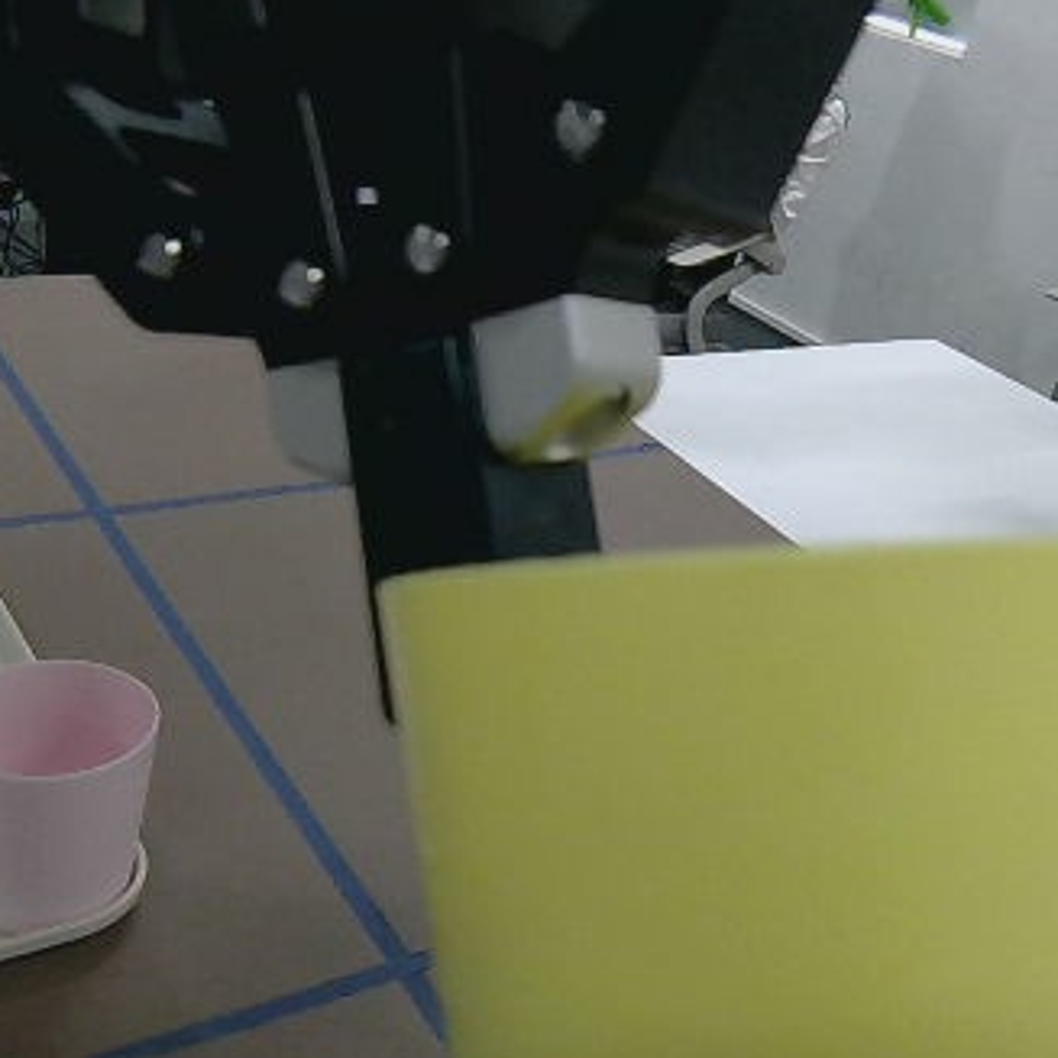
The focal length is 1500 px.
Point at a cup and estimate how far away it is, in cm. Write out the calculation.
Pixel: (43, 742)
Endpoints: (46, 661), (46, 923)
Apparent size = 923 - 661 = 262 px
Real size: about 9.8 cm
Distance from the camera = focal length * real size / apparent size = 1500 * 9.8 / 262 = 56.1 cm
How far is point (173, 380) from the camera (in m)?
1.04
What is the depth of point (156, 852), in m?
0.62
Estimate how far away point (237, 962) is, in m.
0.57
